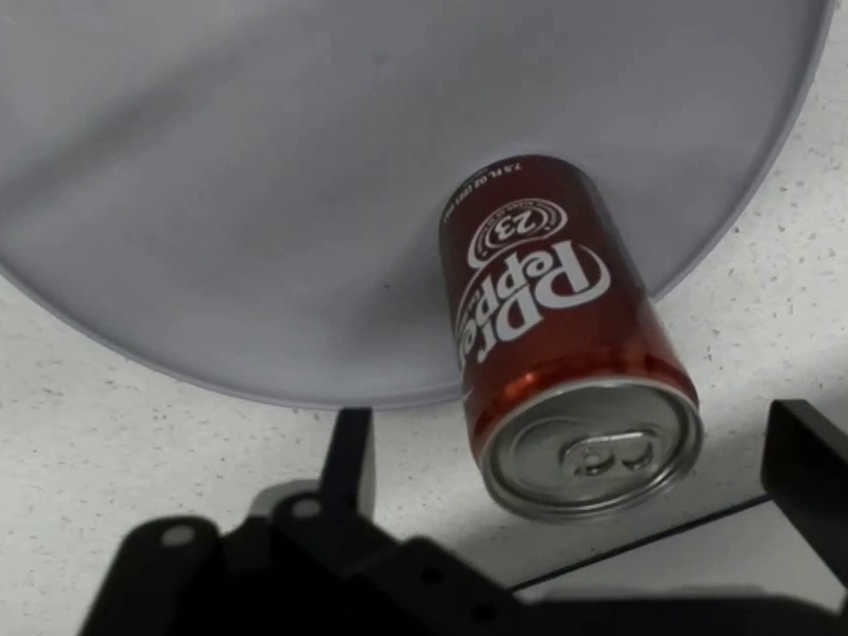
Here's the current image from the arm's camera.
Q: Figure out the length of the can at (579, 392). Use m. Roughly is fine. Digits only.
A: 0.11
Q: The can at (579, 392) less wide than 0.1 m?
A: Yes
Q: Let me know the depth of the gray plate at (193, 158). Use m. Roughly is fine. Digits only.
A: 0.23
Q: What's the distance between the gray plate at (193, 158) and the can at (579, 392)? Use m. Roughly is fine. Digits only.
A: 0.14
